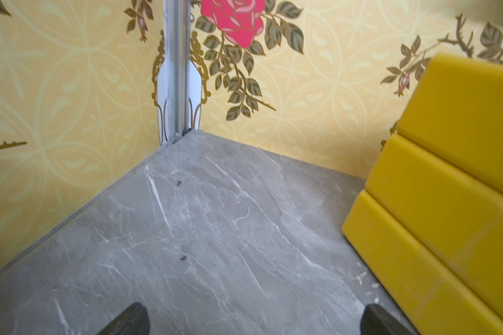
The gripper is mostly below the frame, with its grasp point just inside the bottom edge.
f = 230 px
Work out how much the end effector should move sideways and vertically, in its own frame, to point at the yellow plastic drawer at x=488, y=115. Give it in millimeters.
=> right: 188 mm and up: 56 mm
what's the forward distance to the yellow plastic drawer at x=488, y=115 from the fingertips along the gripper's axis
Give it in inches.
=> 4.7 in
